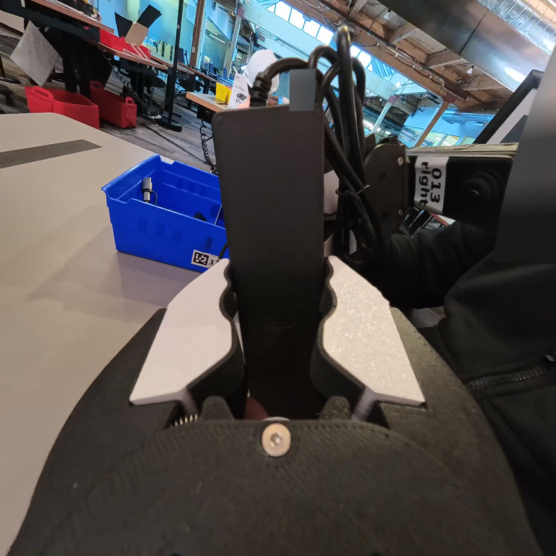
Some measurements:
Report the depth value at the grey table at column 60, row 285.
0.288m
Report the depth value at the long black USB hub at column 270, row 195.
0.097m
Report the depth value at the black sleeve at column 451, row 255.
0.376m
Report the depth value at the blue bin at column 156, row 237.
0.348m
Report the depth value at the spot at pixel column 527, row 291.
0.239m
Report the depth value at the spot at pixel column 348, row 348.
0.073m
